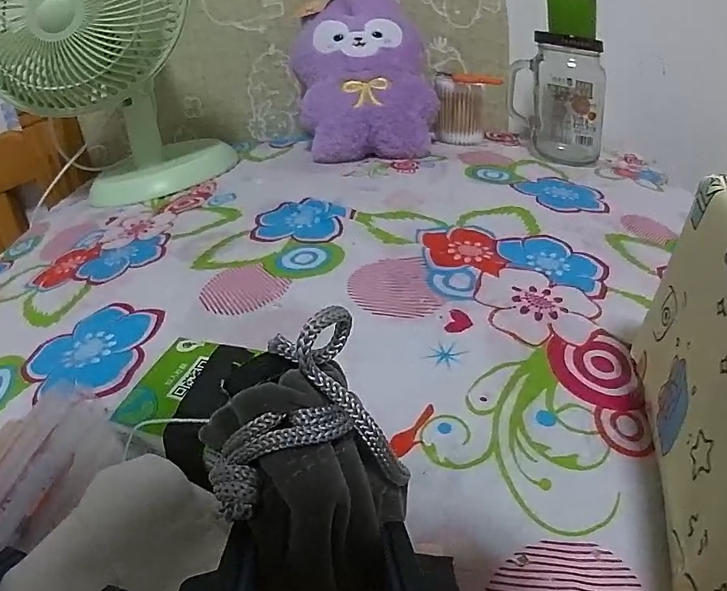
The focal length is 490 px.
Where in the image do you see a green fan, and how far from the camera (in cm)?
(81,31), 33.0 cm

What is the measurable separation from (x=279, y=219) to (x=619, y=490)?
29.5cm

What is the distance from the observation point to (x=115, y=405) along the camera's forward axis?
20.2 centimetres

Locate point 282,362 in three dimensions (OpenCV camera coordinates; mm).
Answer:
(-19, 16, 116)

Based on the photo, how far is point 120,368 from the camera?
0.224 m

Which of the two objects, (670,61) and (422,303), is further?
(670,61)

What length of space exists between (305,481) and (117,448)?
0.382ft

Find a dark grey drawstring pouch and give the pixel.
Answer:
(313,472)

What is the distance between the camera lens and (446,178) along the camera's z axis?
1.417ft

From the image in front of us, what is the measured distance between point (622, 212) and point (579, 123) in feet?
0.450

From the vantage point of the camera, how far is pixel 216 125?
1.983 ft

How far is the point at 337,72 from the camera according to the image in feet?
1.530

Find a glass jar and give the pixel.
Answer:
(566,103)

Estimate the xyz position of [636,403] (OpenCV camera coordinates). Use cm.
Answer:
(12.0, 4.0, 18.8)

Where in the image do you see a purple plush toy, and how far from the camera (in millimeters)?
[365,83], 464 millimeters

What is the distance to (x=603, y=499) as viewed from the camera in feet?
0.487

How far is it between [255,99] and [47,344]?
444 millimetres

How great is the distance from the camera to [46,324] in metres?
0.271

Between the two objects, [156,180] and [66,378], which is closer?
[66,378]

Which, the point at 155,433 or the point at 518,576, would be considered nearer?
the point at 518,576

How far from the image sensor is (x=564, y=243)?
0.317m
